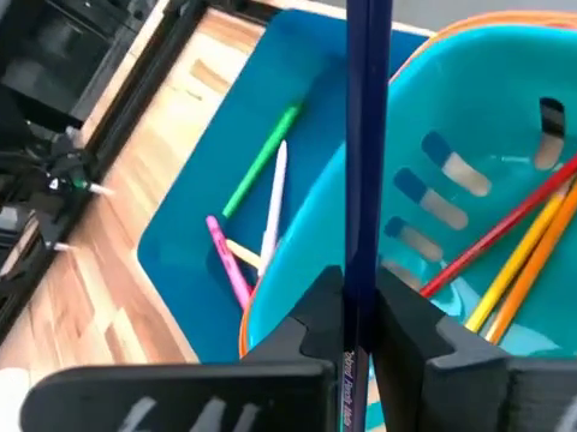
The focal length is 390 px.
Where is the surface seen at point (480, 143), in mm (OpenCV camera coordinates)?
(120, -46, 235)

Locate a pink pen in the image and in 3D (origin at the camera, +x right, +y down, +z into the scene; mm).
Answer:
(228, 259), at (-53, 40, 360)

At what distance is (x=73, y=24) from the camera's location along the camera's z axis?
10.732 ft

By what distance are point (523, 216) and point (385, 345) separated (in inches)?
7.34

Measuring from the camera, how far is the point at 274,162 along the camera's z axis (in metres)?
0.382

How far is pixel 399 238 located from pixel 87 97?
3760 mm

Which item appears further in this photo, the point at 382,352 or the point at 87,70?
the point at 87,70

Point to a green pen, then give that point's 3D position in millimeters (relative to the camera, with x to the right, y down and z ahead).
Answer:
[255, 162], at (-31, -52, 384)

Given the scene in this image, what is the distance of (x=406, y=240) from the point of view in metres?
0.259

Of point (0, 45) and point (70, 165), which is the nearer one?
point (70, 165)

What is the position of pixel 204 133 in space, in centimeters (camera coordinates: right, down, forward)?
(-7.2, -7.2, 34.9)

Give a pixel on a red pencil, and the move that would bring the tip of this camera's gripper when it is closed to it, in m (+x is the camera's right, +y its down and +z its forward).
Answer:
[523, 211], offset (0.118, -0.021, 0.110)

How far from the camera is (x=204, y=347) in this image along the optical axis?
280mm

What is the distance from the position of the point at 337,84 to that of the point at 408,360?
0.333 meters

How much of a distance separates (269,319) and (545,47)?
0.186 metres

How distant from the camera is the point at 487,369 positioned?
0.133ft

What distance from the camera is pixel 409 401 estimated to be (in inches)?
2.56

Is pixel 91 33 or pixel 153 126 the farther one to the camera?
pixel 91 33

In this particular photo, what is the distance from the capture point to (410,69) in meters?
0.190

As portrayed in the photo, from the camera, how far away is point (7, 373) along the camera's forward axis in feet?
1.830

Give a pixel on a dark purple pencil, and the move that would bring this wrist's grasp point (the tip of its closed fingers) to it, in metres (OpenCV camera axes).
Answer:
(363,143), offset (-0.006, -0.032, -0.036)
